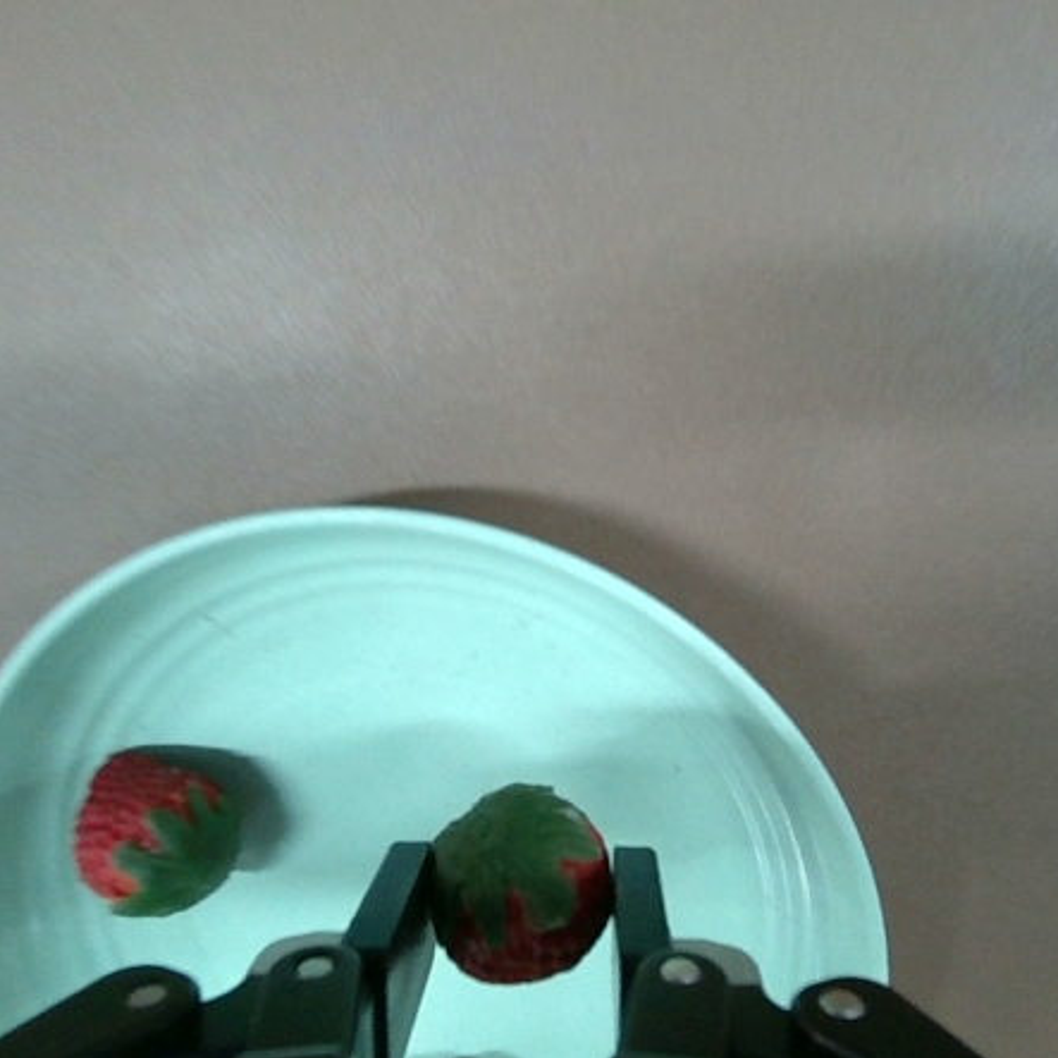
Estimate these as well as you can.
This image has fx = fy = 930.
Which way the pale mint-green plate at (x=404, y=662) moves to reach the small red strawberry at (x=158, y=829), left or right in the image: left.
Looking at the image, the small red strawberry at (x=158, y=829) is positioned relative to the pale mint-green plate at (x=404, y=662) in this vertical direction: down.
